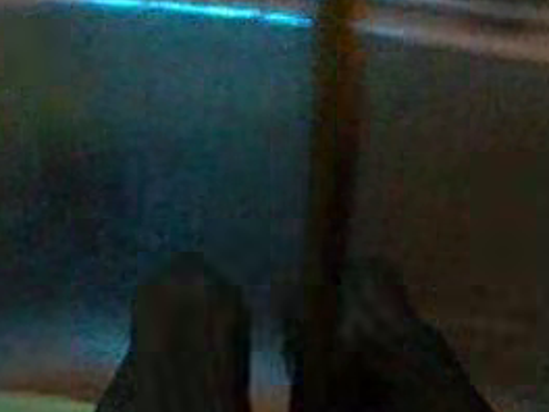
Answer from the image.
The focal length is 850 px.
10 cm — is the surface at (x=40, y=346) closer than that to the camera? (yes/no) No.
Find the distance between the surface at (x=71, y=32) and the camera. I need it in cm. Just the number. 30.3
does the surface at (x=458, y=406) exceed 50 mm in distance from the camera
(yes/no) Yes.
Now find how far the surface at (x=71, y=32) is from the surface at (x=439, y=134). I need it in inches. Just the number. 5.5
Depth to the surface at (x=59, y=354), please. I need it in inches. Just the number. 13.5
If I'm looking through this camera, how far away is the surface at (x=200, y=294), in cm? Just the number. 8.4
